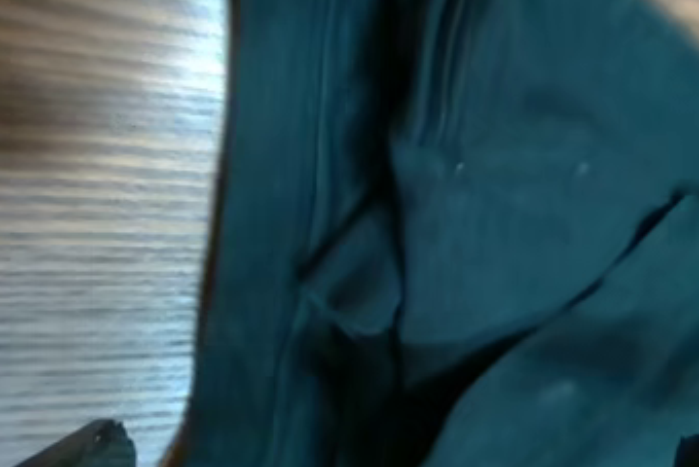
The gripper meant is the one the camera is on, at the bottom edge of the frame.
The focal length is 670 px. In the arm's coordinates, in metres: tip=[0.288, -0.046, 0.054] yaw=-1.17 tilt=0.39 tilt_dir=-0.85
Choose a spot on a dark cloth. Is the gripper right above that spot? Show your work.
Dark cloth: at (599, 241)
Going straight down, the gripper lands at: (307, 294)
Offset right in the image ~ 0.076 m
Offset up in the image ~ 0.003 m
Image right, in the arm's axes = (cos(yaw), sin(yaw)) = (cos(-1.17), sin(-1.17)) = (0.390, -0.921)
Image up, in the arm's axes = (-sin(yaw), cos(yaw)) = (0.921, 0.390)
Move = offset right * image right + offset up * image up = 0.076 * (0.390, -0.921) + 0.003 * (0.921, 0.390) = (0.032, -0.069) m
Goal = tip + move = (0.288, -0.046) + (0.032, -0.069) = (0.320, -0.115) m
Length of the move = sqrt(0.032**2 + (-0.069)**2) = 0.076 m
Lined up (within 0.02 m)? 0.076 >= 0.02, so no
